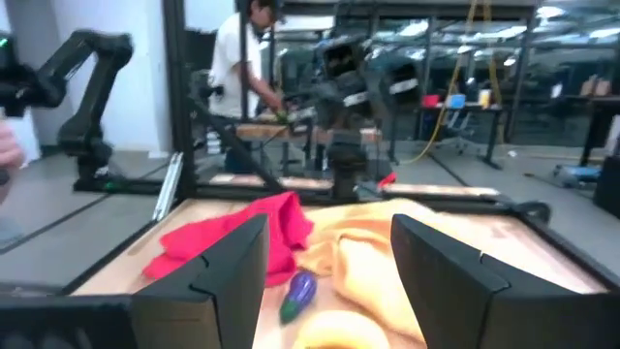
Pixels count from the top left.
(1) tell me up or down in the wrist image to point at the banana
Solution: Down.
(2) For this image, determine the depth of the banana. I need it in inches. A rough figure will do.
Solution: About 13 inches.
